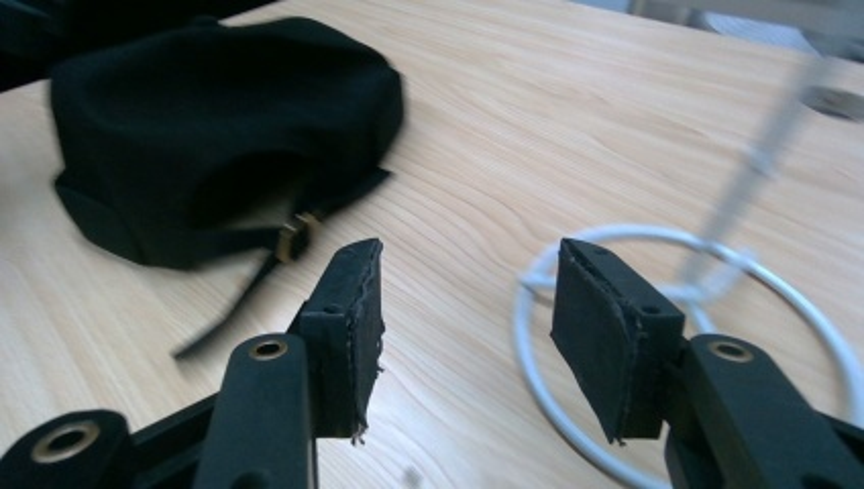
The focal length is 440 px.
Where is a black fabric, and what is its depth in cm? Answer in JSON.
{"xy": [208, 113], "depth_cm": 23.3}
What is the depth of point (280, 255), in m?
0.22
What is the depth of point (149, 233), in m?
0.22
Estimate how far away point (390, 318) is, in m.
0.20
